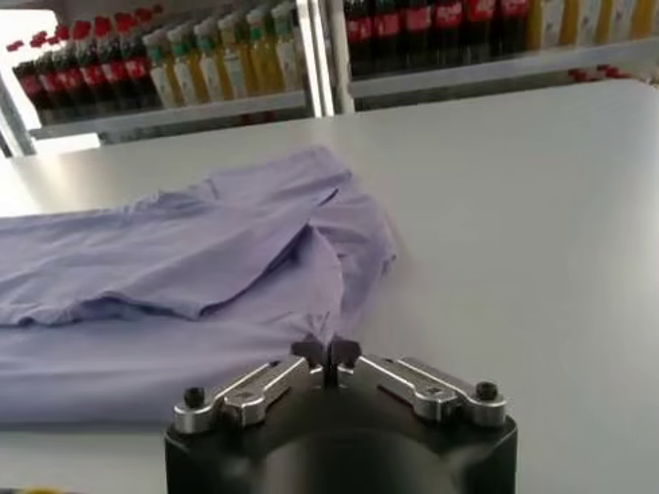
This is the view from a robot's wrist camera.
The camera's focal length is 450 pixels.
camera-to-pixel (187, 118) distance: 49.0 in
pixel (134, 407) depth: 9.7 in
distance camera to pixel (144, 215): 18.2 in
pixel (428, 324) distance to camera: 11.3 in
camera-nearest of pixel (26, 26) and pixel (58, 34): Pixel (58, 34)
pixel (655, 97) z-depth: 21.5 in
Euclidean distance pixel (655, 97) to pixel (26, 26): 79.1 in
